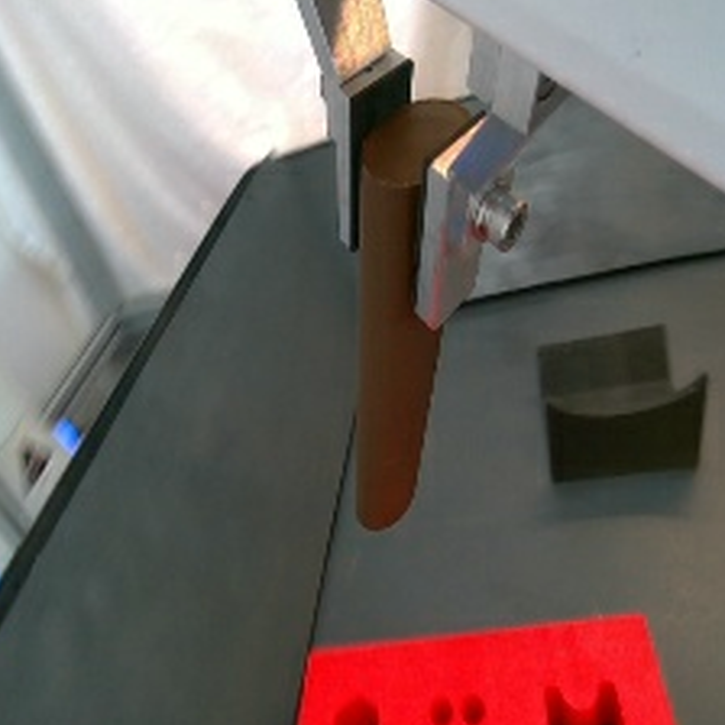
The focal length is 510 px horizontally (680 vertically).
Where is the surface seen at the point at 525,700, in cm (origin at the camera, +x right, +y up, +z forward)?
(10.1, -15.6, 30.8)

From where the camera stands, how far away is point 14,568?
348 mm

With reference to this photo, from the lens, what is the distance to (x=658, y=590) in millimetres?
371

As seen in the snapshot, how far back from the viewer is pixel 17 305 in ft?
2.81

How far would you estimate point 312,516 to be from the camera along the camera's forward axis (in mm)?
488

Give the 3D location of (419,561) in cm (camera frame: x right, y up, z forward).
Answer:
(5.1, -13.3, 45.1)

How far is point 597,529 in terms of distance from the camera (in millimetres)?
415

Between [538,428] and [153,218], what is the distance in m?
0.74

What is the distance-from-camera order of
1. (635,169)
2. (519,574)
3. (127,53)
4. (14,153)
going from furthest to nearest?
1. (14,153)
2. (127,53)
3. (635,169)
4. (519,574)

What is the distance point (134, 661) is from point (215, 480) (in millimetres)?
128

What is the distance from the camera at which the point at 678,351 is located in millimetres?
499

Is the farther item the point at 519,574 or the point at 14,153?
the point at 14,153

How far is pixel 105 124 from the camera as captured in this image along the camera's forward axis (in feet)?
2.77

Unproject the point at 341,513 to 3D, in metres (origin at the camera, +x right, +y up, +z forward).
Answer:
(-0.021, -0.114, 0.512)

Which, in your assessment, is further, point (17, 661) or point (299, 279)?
point (299, 279)

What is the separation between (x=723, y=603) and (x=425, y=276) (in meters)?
0.36

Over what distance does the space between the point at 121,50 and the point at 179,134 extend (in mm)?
122

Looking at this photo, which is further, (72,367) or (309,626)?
(72,367)

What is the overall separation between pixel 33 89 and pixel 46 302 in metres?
0.27

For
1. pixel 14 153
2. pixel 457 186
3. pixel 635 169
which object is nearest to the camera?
pixel 457 186

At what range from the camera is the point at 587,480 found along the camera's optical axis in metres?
0.45

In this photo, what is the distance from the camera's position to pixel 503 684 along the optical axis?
31.8cm

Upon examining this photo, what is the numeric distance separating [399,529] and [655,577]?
8.35 inches
